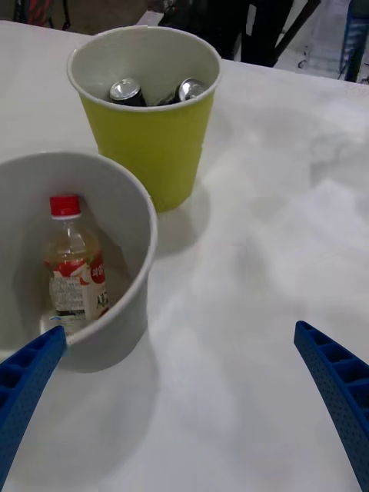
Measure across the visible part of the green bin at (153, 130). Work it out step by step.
Real size ~ 17.4 cm
Edges: (79, 99), (205, 130)
Size in the image = sqrt((205 - 79)**2 + (130 - 99)**2) = 130 px
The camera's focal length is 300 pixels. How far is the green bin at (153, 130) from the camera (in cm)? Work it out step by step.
Depth = focal length * real size / size in the image = 300 * 17.4 / 130 = 40.2 cm
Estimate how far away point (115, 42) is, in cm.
44.9
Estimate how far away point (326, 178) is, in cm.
61.5
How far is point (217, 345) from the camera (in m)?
0.436
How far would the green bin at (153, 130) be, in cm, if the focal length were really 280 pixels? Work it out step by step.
Depth = focal length * real size / size in the image = 280 * 17.4 / 130 = 37.5 cm
